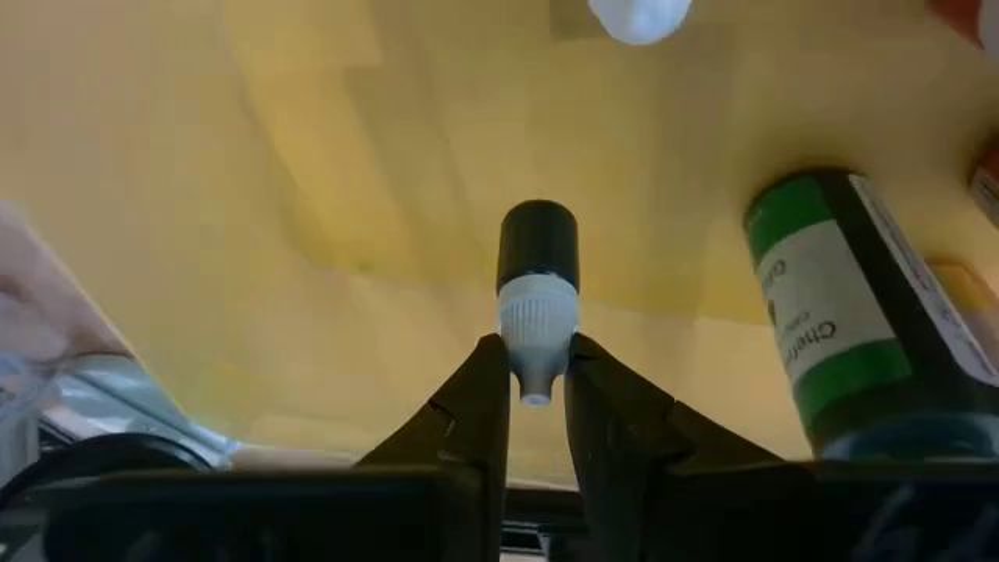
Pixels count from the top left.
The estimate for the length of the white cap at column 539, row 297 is 26 mm.
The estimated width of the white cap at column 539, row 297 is 13 mm.
